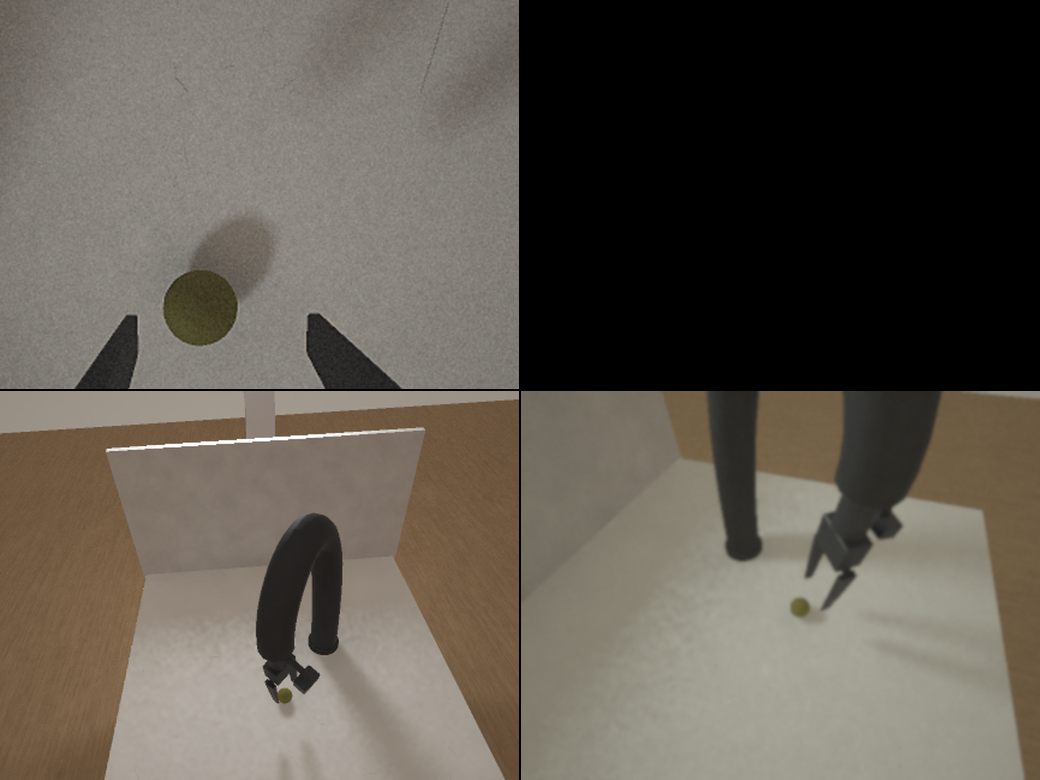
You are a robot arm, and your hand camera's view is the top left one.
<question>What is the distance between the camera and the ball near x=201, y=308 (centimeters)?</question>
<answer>Roughly 19.0 cm from the viewpoint.</answer>
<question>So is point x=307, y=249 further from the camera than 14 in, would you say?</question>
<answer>no</answer>
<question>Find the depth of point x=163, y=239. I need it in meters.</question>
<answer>It's 0.225 m away.</answer>
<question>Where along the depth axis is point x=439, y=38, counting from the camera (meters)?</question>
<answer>Roughly 0.206 m.</answer>
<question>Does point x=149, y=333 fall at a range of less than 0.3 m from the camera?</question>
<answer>yes</answer>
